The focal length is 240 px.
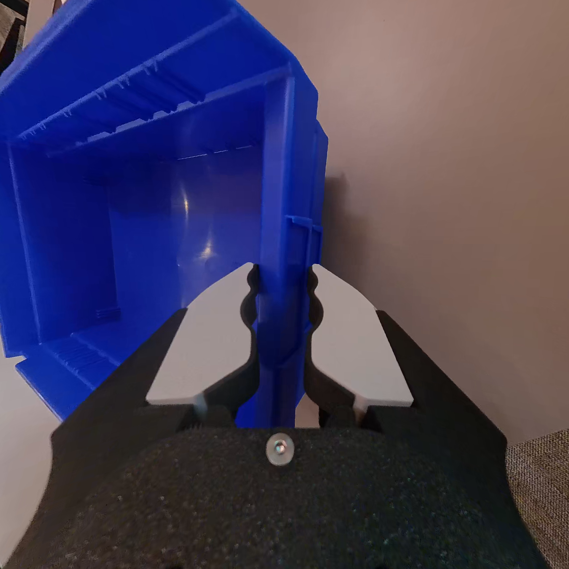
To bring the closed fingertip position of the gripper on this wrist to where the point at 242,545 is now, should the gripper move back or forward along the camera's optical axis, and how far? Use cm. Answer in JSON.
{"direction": "back", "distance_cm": 10.6}

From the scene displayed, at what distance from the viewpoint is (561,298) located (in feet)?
0.486

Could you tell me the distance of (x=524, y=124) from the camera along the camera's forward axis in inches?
5.65

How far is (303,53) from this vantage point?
0.633ft

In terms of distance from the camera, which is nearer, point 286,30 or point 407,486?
point 407,486

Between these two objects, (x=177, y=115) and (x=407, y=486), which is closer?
(x=407, y=486)

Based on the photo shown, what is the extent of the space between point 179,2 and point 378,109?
146 millimetres

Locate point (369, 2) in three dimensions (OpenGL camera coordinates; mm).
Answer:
(60, 199, -168)

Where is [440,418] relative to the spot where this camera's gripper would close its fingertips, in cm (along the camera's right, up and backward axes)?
(4.0, -4.2, 8.5)

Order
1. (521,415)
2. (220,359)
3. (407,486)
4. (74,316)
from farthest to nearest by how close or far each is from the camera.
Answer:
(74,316)
(521,415)
(220,359)
(407,486)

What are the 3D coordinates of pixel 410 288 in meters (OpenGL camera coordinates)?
(0.098, -0.003, -0.185)

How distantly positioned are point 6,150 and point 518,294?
0.431 m

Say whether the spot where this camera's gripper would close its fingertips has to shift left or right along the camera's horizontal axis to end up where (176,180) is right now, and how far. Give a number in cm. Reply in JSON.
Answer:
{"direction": "left", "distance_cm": 10.1}

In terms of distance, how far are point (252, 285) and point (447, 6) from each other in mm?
215

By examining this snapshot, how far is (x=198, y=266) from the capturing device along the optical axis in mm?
232

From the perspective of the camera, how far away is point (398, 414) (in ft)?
0.196

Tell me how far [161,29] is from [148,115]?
7.5 centimetres

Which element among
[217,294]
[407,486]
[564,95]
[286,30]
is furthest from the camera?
[286,30]

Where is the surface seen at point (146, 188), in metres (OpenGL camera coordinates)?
(-0.144, 0.101, -0.250)

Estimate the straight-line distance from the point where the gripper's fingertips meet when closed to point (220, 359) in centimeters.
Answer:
8.0

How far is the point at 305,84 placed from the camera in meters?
0.109

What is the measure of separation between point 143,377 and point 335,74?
236mm

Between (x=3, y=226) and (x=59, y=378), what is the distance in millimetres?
154

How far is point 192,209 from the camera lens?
224mm

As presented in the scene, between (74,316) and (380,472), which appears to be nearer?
(380,472)

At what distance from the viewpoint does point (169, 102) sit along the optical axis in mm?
135

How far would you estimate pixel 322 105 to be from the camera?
19.3 centimetres
